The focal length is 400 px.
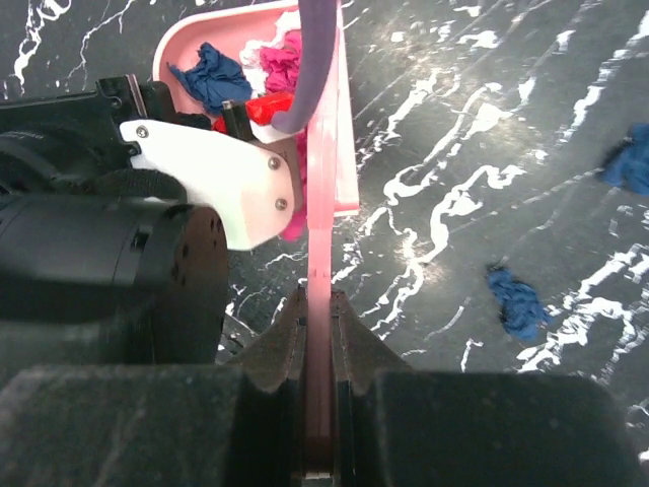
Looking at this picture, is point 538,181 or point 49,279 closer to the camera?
point 49,279

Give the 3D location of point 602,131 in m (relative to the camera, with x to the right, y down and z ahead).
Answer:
(0.183, -0.077, 0.259)

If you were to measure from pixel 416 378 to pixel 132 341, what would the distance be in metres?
0.060

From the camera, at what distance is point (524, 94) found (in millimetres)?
259

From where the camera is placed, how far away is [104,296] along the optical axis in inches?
3.12

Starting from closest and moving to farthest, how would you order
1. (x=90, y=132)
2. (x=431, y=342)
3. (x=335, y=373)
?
(x=335, y=373) < (x=90, y=132) < (x=431, y=342)

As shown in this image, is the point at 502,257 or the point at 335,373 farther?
the point at 502,257

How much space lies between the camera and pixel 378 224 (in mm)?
305

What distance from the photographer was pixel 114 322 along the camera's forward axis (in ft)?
0.237

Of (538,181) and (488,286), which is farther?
(488,286)

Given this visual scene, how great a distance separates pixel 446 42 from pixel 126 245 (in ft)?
0.805

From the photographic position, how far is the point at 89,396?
0.032 m

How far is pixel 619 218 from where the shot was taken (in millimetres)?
277

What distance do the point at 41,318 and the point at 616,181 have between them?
32.2 cm

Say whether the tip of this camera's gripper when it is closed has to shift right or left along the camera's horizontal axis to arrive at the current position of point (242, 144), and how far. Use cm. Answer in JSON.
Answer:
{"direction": "left", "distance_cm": 3.3}

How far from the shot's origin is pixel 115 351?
7.2 cm

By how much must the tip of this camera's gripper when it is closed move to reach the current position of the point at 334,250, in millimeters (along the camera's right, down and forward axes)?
(9, -18, 169)

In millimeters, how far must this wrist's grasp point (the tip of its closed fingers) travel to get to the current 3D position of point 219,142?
79

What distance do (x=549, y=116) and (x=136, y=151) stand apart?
25.1 centimetres

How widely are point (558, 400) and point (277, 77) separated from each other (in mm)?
260

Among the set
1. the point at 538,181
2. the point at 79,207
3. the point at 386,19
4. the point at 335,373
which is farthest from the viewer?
the point at 538,181

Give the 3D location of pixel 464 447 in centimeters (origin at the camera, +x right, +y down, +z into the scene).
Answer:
(1.1, 1.5, 3.1)

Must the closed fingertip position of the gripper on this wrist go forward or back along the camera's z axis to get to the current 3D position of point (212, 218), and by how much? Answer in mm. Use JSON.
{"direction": "back", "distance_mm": 33}

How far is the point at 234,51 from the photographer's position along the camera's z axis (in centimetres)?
26.4

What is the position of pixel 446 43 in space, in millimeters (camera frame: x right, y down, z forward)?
(79, -132, 255)

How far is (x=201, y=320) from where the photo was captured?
0.108 meters

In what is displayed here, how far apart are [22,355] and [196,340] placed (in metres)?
0.039
